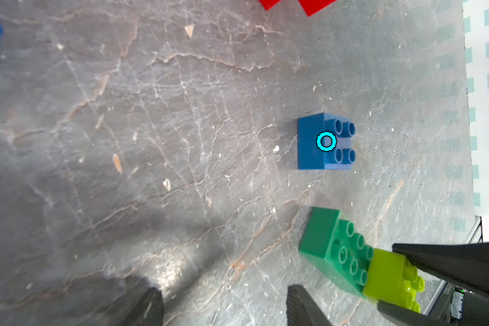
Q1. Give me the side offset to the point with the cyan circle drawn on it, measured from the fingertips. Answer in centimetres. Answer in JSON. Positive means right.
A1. {"right_cm": 6.3}

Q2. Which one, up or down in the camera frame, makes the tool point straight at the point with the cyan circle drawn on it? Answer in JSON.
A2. {"estimate": "up"}

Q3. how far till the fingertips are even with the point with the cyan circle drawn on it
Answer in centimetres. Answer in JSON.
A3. {"estimate_cm": 7.1}

